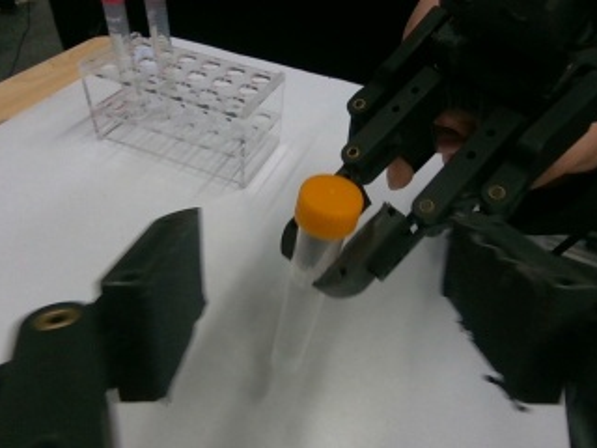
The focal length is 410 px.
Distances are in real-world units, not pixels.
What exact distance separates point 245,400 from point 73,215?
19.4 centimetres

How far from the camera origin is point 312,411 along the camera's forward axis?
0.224m

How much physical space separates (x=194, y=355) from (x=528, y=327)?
0.679 ft

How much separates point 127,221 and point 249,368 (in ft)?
0.496

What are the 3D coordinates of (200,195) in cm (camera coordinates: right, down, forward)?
(-8.2, -2.4, 33.7)

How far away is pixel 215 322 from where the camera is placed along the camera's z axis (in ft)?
0.839

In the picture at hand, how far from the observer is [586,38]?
138mm

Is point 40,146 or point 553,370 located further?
point 40,146

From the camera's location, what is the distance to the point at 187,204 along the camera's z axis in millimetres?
327

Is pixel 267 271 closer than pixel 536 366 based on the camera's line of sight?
No

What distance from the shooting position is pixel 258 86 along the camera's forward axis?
13.27 inches

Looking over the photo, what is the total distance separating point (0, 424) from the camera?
0.158ft

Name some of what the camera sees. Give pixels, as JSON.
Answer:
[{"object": "clear rack", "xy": [191, 112]}]

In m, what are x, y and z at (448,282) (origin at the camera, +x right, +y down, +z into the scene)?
(0.034, 0.014, 0.094)

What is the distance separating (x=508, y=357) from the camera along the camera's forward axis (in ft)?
0.237

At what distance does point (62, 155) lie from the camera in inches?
13.87

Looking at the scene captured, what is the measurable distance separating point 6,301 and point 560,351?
0.292 m

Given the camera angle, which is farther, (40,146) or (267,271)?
(40,146)
